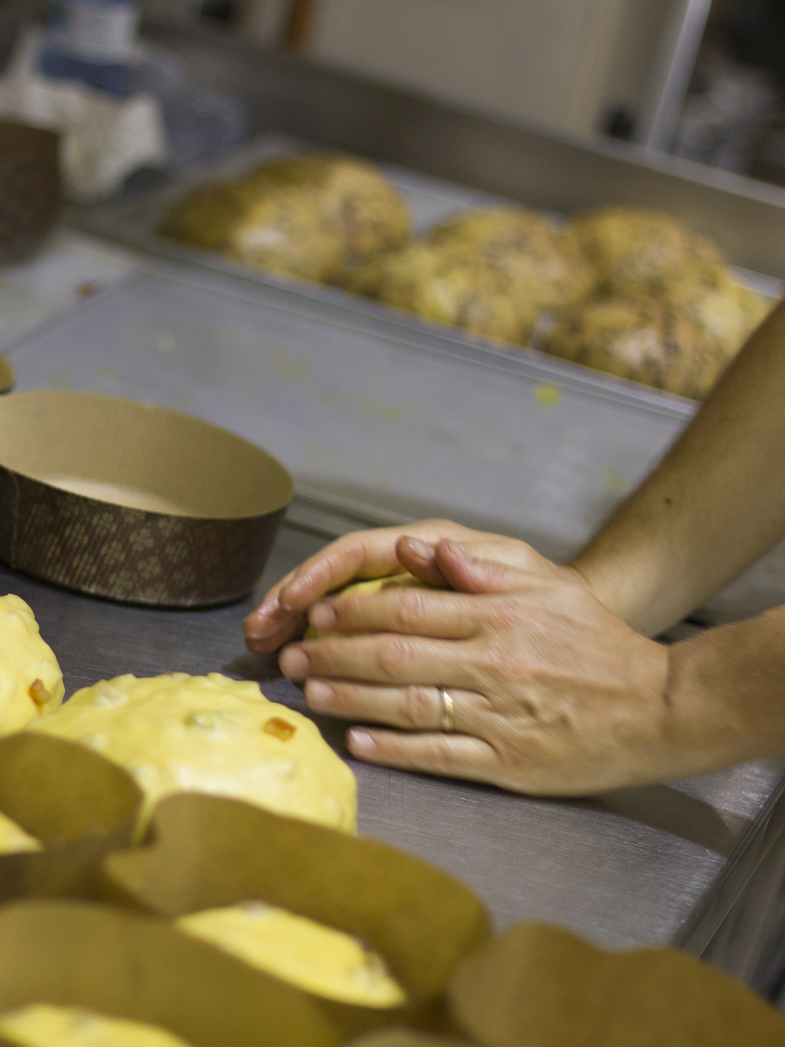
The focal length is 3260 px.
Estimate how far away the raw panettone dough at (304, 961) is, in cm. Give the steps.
Opposite edges: (180, 916), (402, 1004)
Physical size ≈ 10.2 cm
Size in the image = √((402 − 180)² + (1004 − 916)²) = 239 px
Depth = focal length × physical size / size in the image = 3260 × 10.2 / 239 = 139.1 cm
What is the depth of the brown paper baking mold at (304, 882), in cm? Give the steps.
Opposite edges: (153, 809), (445, 984)
Physical size ≈ 14.6 cm
Size in the image = √((445 − 153)² + (984 − 809)²) = 340 px
Depth = focal length × physical size / size in the image = 3260 × 14.6 / 340 = 140.0 cm
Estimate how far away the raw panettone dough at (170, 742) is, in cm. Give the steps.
Opposite edges: (26, 727), (346, 764)
Physical size ≈ 14.7 cm
Size in the image = √((346 − 26)² + (764 − 727)²) = 322 px
Depth = focal length × physical size / size in the image = 3260 × 14.7 / 322 = 148.8 cm
